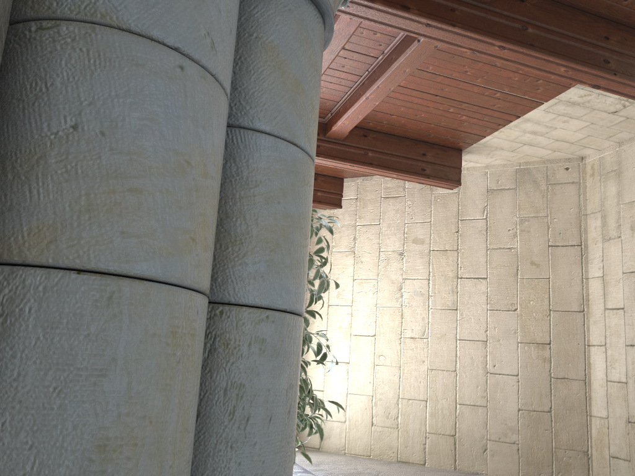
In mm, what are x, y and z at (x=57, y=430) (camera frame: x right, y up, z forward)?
(-213, -137, 450)

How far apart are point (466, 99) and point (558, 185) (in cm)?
180

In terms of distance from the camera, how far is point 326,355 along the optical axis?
220 centimetres

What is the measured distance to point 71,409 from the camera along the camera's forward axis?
456 millimetres

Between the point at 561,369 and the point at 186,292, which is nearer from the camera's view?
the point at 186,292

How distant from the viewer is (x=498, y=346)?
581 cm

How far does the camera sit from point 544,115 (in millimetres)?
4972

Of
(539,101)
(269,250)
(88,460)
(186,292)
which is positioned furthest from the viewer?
(539,101)

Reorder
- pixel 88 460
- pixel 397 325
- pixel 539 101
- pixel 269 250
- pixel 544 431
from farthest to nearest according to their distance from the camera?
pixel 397 325
pixel 544 431
pixel 539 101
pixel 269 250
pixel 88 460

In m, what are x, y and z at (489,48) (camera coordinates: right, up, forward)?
(1.04, 1.30, 3.32)

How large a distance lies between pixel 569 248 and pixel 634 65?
2438 mm

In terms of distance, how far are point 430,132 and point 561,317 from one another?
90.9 inches

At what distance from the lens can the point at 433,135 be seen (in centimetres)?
553

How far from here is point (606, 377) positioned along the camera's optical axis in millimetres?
5218

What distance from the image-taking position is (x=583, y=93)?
4.54 metres

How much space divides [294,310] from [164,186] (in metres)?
0.29

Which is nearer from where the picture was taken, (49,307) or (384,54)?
(49,307)

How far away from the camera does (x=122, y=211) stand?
50cm

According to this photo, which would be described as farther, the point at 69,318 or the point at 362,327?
the point at 362,327

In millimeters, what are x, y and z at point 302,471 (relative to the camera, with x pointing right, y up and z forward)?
(-142, -1945, 5139)

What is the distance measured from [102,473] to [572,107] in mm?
5184

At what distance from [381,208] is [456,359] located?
199 centimetres

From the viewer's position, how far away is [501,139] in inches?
218
